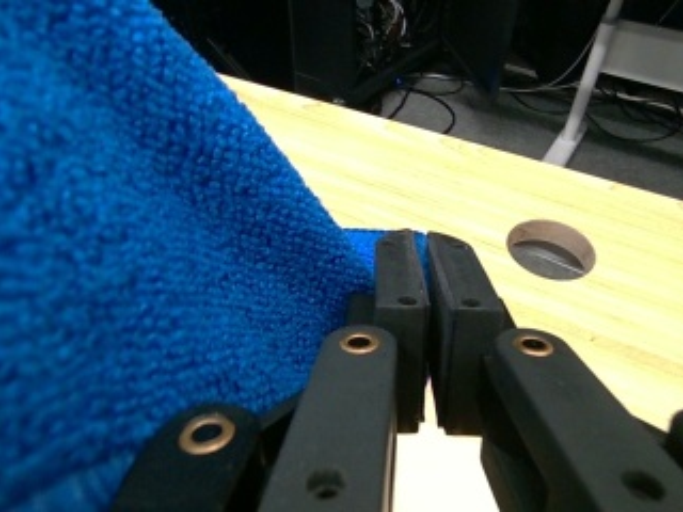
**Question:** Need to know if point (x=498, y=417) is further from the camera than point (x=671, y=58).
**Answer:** no

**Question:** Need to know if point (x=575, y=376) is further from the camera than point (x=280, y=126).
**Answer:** no

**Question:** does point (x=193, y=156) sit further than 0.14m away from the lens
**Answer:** no

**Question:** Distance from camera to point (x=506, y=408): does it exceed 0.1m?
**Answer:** no

